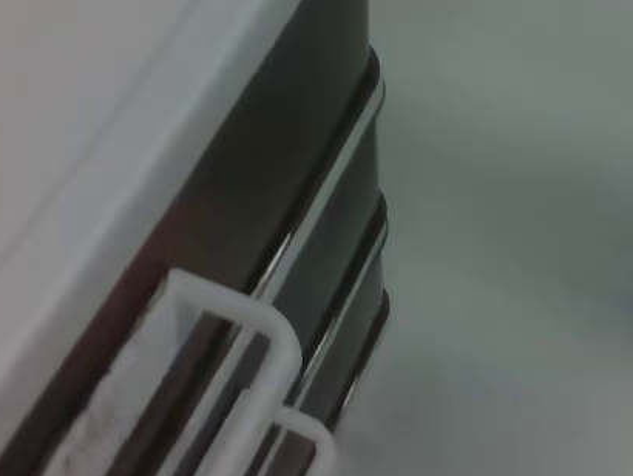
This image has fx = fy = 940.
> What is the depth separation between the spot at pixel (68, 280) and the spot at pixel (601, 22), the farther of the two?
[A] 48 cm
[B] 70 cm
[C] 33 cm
C
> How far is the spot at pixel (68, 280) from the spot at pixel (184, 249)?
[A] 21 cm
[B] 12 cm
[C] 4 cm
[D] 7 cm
C
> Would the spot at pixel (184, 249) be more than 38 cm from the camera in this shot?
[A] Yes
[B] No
B
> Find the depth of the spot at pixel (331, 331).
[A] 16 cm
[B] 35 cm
B
